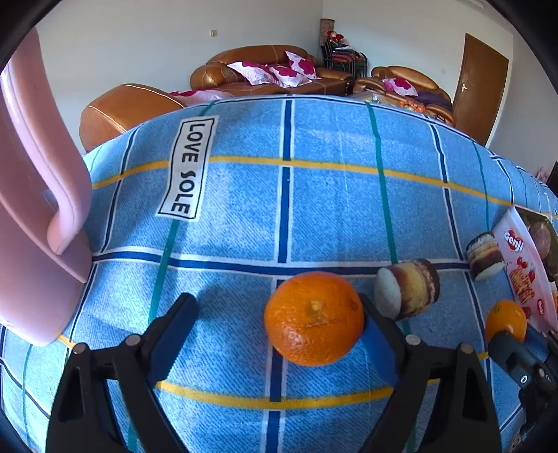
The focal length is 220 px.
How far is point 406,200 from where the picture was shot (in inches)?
5.87

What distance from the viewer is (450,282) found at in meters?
0.12

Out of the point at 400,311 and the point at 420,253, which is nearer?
the point at 400,311

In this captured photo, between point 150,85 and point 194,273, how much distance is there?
218.1 centimetres

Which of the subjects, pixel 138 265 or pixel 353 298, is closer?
pixel 353 298

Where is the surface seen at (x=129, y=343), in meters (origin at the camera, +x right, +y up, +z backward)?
(-0.057, -0.042, -0.063)

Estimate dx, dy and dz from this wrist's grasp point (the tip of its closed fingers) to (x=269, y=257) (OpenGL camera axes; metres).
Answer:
(-0.002, 0.023, -0.005)

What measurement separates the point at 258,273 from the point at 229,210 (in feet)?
0.16

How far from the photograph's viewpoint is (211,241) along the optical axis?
139 millimetres

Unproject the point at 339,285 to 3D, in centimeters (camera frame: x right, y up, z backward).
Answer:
(3.0, -2.2, -9.2)

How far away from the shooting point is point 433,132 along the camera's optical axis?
15.7 centimetres

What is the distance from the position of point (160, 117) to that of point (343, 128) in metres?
0.18

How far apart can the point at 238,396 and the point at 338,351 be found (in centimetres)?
5.5

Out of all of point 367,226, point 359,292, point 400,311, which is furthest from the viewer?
point 367,226

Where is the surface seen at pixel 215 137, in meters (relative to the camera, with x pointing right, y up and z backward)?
(-0.048, 0.083, -0.157)

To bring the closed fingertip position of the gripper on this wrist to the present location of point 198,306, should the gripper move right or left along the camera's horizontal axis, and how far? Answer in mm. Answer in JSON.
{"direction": "left", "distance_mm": 42}

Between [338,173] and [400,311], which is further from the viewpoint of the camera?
[338,173]

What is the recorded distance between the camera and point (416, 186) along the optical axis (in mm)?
152

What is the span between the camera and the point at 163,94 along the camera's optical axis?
0.65 metres

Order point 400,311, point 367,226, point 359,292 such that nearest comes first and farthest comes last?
point 400,311 → point 359,292 → point 367,226

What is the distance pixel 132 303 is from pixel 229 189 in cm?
10.4

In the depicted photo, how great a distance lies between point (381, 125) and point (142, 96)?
918mm

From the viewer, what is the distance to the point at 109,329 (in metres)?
0.10

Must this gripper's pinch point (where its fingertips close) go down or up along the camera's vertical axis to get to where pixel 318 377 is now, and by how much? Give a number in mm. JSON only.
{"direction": "down", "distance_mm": 38}

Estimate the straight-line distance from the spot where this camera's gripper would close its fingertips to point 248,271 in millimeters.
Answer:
21

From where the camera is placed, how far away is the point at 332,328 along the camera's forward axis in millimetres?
82

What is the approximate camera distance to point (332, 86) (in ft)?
6.75
